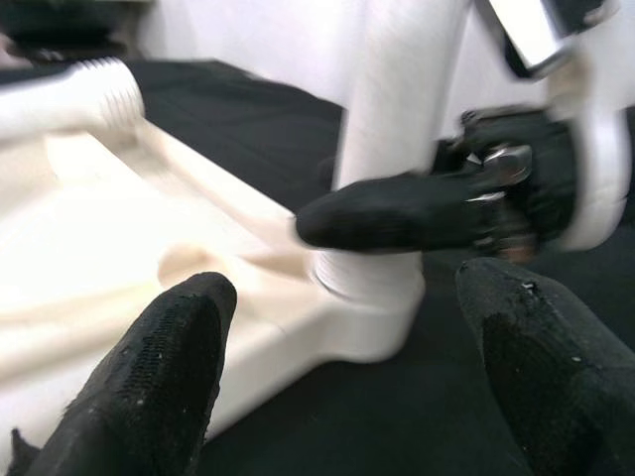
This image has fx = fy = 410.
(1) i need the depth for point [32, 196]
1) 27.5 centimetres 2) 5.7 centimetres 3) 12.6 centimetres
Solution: 1
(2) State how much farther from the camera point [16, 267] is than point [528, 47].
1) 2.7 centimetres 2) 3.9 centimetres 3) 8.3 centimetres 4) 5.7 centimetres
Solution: 3
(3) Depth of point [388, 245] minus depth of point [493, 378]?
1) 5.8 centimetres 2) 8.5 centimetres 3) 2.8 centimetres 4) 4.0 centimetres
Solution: 1
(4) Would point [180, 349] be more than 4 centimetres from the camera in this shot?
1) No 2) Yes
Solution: 2
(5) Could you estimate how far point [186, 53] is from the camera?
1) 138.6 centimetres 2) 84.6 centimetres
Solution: 2
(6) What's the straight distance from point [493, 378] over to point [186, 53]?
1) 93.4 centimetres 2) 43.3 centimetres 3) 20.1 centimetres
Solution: 1
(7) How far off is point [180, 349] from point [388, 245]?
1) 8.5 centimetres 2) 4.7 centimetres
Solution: 1
